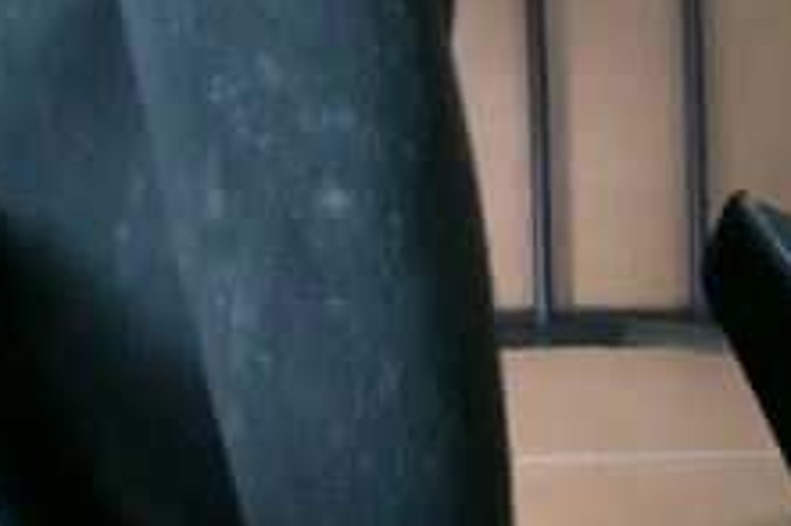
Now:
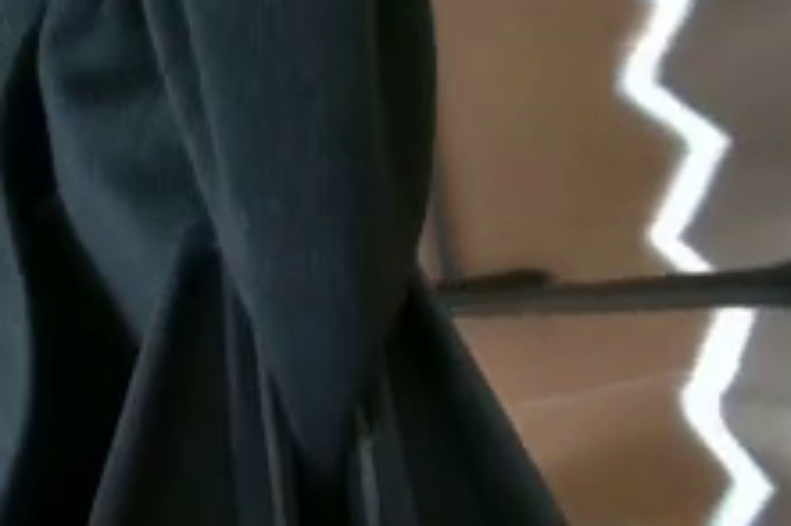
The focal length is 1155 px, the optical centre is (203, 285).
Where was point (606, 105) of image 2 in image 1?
out of view
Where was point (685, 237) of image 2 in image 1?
out of view
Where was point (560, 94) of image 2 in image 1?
out of view
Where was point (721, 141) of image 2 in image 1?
out of view
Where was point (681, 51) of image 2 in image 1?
out of view
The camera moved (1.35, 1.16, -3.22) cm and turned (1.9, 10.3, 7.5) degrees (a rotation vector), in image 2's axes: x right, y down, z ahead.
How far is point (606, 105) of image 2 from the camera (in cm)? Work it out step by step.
Match in image 1: out of view, so can't triangulate
Depth by eye ≈ 129.9 cm
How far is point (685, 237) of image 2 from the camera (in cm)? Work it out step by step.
Match in image 1: out of view, so can't triangulate
Depth by eye ≈ 131.5 cm
